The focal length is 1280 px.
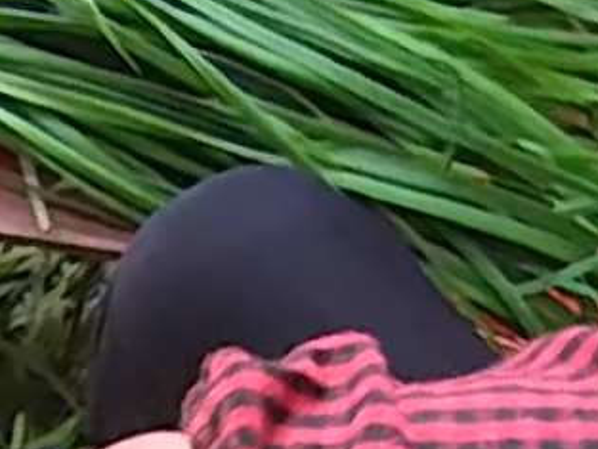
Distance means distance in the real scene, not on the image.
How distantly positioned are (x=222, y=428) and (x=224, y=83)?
0.265m

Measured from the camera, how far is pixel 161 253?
0.455 meters

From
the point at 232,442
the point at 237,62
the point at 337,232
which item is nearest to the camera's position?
the point at 232,442

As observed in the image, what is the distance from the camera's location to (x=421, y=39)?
594 millimetres

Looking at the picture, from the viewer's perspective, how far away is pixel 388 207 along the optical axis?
57.3 centimetres

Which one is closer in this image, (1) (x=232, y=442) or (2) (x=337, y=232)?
(1) (x=232, y=442)

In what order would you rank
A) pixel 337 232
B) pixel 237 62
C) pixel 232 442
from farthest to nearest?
pixel 237 62, pixel 337 232, pixel 232 442

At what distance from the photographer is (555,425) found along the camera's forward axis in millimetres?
323

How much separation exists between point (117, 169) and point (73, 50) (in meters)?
0.056

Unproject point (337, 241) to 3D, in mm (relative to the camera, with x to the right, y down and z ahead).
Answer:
(13, 6, 440)

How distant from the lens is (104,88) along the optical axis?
0.558 meters

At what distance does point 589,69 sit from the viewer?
25.68 inches

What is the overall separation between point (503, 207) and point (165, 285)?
0.184 meters

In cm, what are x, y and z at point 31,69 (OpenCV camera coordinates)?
(-12.0, -6.9, 56.3)

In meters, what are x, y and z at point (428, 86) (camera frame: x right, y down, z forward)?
(0.059, -0.063, 0.582)

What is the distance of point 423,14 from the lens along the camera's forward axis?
23.81 inches

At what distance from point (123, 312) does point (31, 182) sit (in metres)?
0.132

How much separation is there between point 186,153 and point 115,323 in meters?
0.114

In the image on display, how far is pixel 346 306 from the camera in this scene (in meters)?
0.431

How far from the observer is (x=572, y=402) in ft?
1.078

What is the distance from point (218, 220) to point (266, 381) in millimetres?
137
